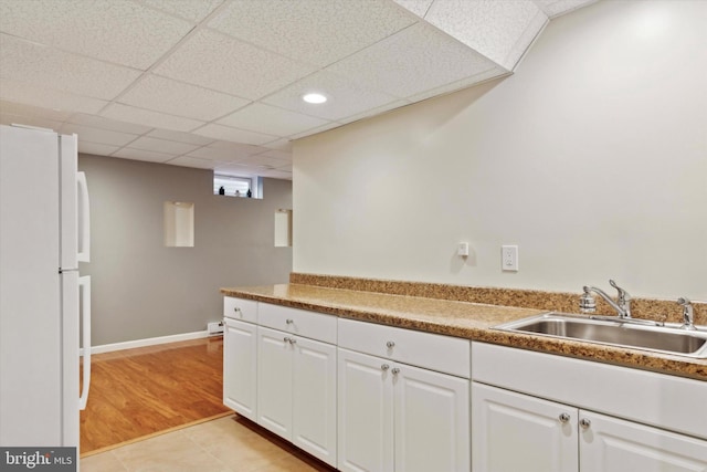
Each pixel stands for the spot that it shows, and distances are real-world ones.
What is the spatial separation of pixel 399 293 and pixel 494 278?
648 mm

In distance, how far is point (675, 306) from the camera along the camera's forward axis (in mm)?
1663

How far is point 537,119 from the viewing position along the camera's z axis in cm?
209

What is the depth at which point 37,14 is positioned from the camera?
164 cm

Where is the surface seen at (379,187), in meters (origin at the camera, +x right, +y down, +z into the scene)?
(0.18, -0.33, 2.88)

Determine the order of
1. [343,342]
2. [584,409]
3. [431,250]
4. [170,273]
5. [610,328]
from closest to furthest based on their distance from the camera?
1. [584,409]
2. [610,328]
3. [343,342]
4. [431,250]
5. [170,273]

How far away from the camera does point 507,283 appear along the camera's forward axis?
220 centimetres

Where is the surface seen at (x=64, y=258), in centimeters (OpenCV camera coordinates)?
(-103, 8, 152)

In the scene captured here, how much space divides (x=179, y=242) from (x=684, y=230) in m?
5.25

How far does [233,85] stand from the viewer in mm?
2332

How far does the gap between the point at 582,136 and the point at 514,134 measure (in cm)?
33

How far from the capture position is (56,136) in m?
1.49

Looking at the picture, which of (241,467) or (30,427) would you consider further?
(241,467)

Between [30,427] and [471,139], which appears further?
[471,139]

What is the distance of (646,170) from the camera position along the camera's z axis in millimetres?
1763

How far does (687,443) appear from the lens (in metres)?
1.16

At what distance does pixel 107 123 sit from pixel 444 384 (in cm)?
335

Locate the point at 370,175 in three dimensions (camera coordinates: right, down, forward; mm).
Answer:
(118, -418, 2939)

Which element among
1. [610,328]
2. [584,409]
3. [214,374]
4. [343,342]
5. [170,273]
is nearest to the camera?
[584,409]

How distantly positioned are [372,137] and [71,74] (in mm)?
1745

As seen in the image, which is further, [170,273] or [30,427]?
[170,273]

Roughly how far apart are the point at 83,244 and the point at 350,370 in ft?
4.20

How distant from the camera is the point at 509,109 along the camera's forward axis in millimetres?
2197
